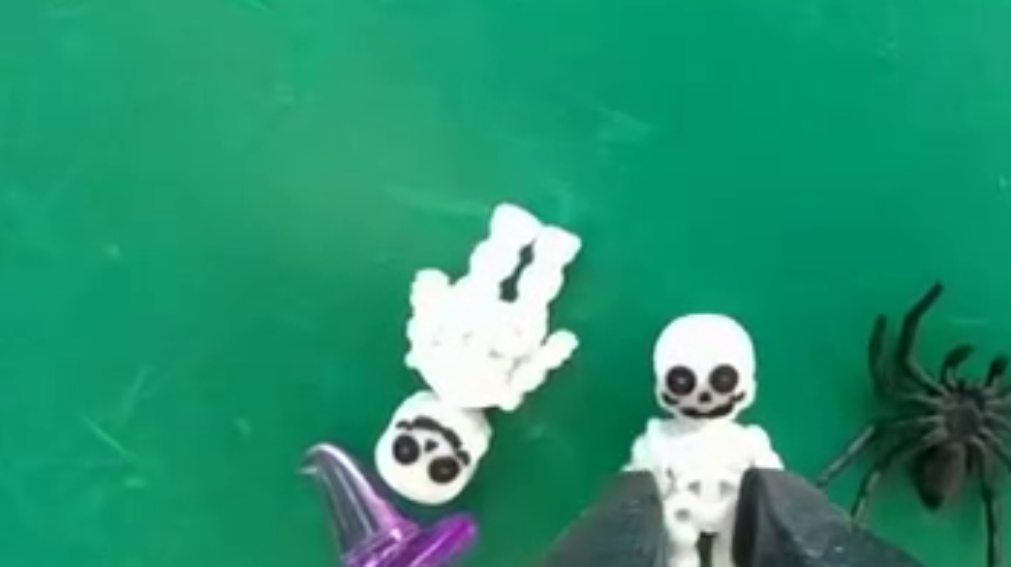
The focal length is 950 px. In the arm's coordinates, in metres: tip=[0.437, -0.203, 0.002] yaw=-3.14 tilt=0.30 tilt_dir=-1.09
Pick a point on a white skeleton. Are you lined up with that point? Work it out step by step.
White skeleton: at (701, 443)
Where the gripper would land: (723, 527)
Gap right in the picture ≈ -0.003 m
Gap up in the picture ≈ 0.010 m
Picture right, in the arm's axes = (cos(yaw), sin(yaw)) = (cos(-3.14), sin(-3.14)) = (-1.000, -0.002)
Picture up, in the arm's axes = (-sin(yaw), cos(yaw)) = (0.002, -1.000)
Move = gap right * picture right + gap up * picture up = -0.003 * (-1.000, -0.002) + 0.010 * (0.002, -1.000) = (0.003, -0.010) m
Target = tip + move = (0.437, -0.203) + (0.003, -0.010) = (0.440, -0.213) m
Length of the move = sqrt(0.003^2 + (-0.010)^2) = 0.010 m
Lined up (within 0.02 m)? 0.010 < 0.02, so yes
